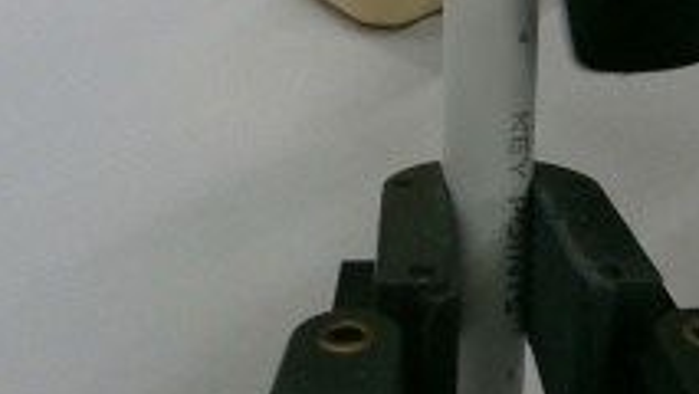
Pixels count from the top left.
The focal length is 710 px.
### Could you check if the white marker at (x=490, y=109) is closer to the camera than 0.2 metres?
Yes

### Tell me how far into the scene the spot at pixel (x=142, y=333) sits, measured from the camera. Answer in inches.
The spot at pixel (x=142, y=333) sits about 8.4 inches away.

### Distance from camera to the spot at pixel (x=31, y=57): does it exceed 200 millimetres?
Yes

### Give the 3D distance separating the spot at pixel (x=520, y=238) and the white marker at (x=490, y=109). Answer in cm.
Approximately 1.7 centimetres.

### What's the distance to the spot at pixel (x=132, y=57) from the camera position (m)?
Around 0.312 metres.

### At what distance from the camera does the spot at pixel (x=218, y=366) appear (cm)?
Around 20.4 centimetres.

